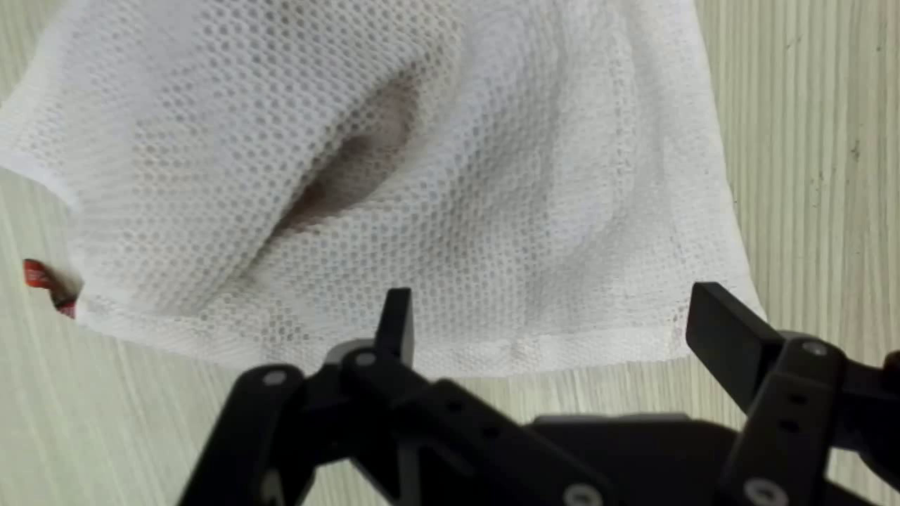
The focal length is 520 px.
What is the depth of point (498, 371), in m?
0.273
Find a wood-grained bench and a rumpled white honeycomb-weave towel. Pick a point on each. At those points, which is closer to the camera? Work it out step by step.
Wood-grained bench: pixel (809, 176), depth ~ 25.9 cm
Rumpled white honeycomb-weave towel: pixel (451, 204), depth ~ 21.4 cm
Depths: 21.4 < 25.9
Closer to the camera: rumpled white honeycomb-weave towel
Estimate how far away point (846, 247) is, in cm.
26.7
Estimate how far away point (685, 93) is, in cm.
24.9
